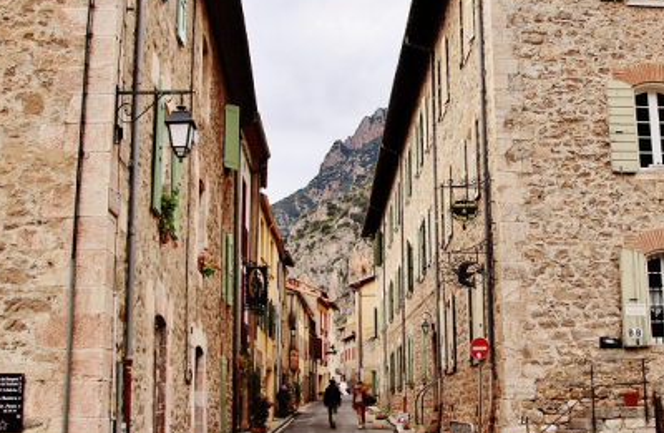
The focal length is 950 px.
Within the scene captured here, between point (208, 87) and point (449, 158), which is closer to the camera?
point (208, 87)

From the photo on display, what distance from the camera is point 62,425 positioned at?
8.35m

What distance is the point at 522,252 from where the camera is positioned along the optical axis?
14.8 meters

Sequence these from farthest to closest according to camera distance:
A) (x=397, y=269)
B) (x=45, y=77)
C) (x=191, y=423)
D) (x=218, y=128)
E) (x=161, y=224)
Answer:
(x=397, y=269), (x=218, y=128), (x=191, y=423), (x=161, y=224), (x=45, y=77)

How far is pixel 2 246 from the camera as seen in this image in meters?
8.80

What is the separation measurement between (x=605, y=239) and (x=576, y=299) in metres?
1.11

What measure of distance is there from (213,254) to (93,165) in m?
8.67

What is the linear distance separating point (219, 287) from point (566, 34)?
8.15m

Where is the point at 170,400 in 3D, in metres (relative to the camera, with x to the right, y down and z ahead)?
(-2.07, 2.37, 12.42)

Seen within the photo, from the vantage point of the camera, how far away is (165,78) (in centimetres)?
1184

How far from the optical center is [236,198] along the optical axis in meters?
21.1

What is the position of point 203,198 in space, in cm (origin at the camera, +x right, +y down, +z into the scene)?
(-214, -31, 1605)

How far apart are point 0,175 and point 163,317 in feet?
10.8

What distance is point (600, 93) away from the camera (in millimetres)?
15540

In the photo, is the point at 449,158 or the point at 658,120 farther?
the point at 449,158

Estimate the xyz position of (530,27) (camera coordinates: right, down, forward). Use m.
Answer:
(3.31, -3.16, 15.66)

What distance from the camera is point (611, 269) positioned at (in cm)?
1492

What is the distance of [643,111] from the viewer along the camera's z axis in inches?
619

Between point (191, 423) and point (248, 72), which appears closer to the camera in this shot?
point (191, 423)

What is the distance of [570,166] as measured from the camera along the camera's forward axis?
1523cm

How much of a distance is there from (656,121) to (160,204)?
8804mm

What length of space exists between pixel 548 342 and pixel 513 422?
1.34 metres

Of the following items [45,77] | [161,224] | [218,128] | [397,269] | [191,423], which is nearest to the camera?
[45,77]
